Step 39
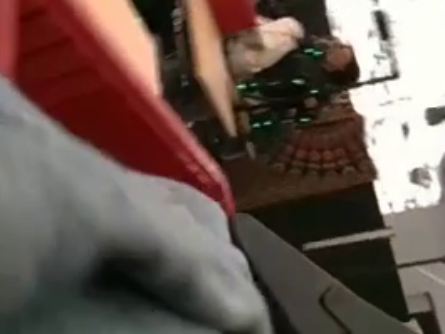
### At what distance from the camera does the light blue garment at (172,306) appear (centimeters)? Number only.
6.7

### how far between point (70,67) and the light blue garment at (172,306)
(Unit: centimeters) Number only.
33.3

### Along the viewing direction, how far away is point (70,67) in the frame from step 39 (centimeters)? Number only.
37.2

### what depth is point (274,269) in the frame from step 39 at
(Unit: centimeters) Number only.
8.1

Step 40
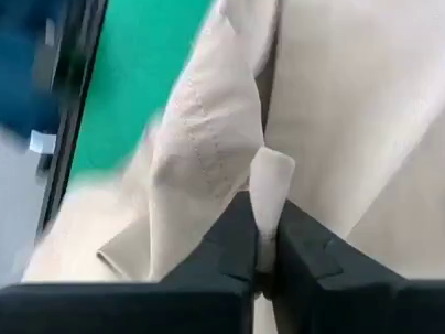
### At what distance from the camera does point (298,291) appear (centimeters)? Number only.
7.0

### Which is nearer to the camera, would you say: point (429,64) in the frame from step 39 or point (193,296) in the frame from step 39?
point (193,296) in the frame from step 39

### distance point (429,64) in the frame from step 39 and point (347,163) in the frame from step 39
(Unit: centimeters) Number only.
113.4

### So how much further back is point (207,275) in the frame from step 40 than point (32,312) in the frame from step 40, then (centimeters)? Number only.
2.6

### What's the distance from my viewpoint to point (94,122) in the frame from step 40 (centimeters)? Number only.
37.4

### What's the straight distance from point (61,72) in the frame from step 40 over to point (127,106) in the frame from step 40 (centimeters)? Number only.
7.1

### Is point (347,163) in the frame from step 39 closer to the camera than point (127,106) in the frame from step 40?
No

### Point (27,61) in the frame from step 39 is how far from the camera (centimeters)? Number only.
35.6

